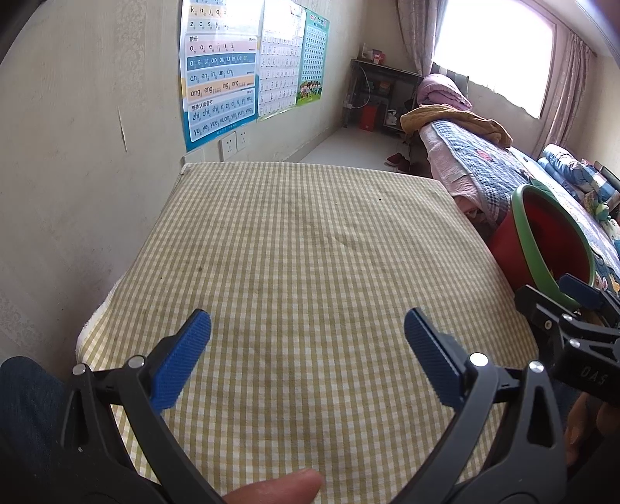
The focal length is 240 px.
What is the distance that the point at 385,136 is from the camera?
2.144 meters

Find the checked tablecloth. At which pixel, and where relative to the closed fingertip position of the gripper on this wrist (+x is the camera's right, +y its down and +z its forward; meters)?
[310, 240], offset (0.003, -0.038, 0.176)

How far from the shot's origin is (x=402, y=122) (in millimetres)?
1310

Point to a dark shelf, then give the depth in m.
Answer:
(380, 97), 2.059 m

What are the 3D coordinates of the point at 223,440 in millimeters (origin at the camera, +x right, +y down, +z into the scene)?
(-68, 157, 132)

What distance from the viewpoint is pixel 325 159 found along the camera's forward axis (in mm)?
1543

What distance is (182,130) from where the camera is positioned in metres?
0.554

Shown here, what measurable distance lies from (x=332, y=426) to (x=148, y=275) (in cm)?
25.4

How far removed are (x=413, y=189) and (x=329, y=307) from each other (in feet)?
1.085

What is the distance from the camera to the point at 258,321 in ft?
0.714

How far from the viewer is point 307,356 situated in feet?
0.648

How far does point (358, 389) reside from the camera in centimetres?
17.8

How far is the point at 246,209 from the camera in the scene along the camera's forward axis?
1.118ft

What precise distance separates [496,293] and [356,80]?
239.8 centimetres

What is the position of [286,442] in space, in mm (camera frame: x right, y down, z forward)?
(-17, 157, 139)

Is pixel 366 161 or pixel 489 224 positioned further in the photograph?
pixel 366 161

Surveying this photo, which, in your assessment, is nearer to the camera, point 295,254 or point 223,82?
point 295,254

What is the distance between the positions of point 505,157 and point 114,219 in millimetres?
1561

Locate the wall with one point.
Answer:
[77,136]

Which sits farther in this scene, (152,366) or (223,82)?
(223,82)
